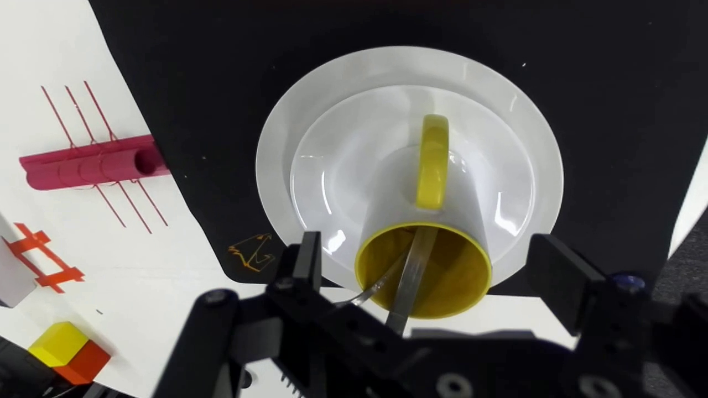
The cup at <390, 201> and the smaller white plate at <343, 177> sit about 9 centimeters from each other.
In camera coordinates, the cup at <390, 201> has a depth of 24 centimeters.
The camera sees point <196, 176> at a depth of 37 centimeters.
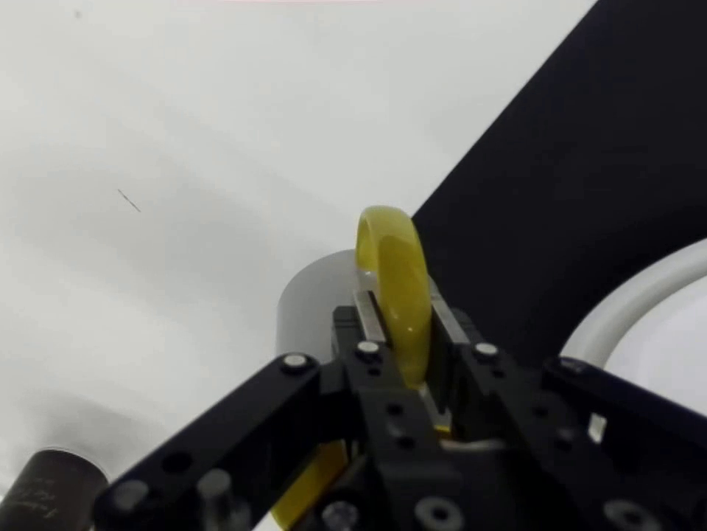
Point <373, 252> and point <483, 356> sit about 6 centimeters from each other.
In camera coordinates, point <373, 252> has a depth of 17 centimeters.
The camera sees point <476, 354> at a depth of 13 centimeters.
